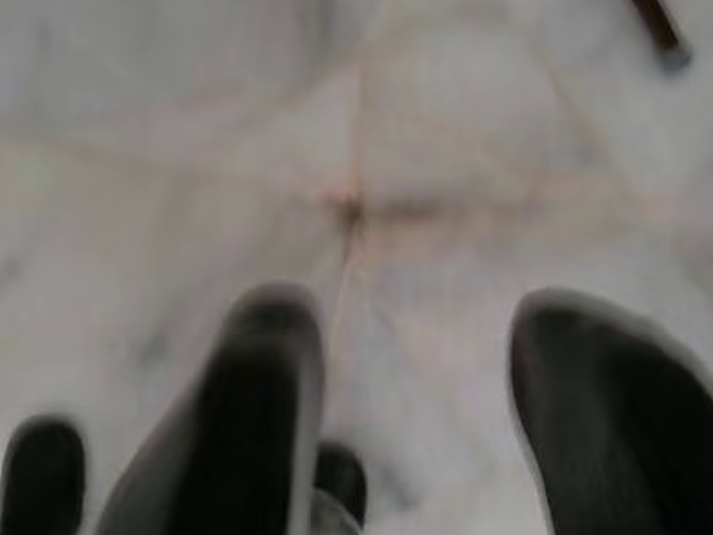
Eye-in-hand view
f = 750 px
Can you tell how much farther the camera is from the spot at (498, 162) than from the spot at (30, 497) in meters? Reply in plain English.

Depth-wise, the spot at (498, 162) exceeds the spot at (30, 497) by 0.130 m.

i need the depth for the spot at (353, 280)
I need it in meters. Reply in plain English.

In camera coordinates, the spot at (353, 280) has a depth of 0.672 m.

How far is the spot at (329, 63) from where the picture was taken in meters? Reply in plain English.

The spot at (329, 63) lies at roughly 0.711 m from the camera.

If I'm looking through this camera, how far away is the spot at (322, 124) in meters? Reply in plain English.

The camera's distance to the spot at (322, 124) comes out to 0.700 m.

